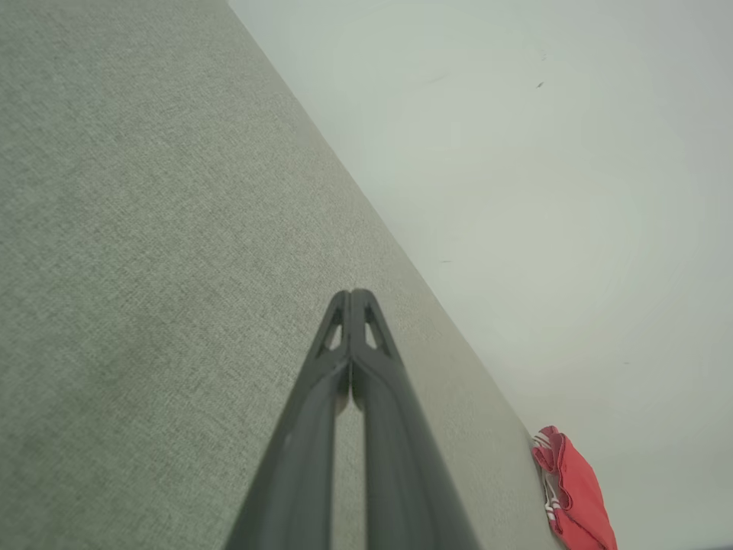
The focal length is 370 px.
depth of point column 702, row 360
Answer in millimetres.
747 mm
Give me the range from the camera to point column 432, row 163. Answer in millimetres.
606 mm
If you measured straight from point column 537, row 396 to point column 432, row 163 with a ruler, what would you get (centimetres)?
58.2 cm
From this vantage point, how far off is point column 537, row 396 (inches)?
33.0 in
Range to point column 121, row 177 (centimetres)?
17.4 cm
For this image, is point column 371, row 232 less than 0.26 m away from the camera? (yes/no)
No
